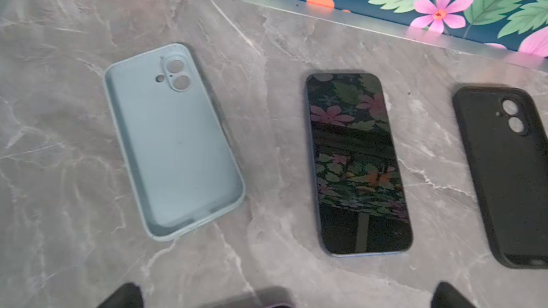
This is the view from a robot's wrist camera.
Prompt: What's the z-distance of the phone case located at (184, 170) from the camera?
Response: 23.7 cm.

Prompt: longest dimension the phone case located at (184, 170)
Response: 15.6 cm.

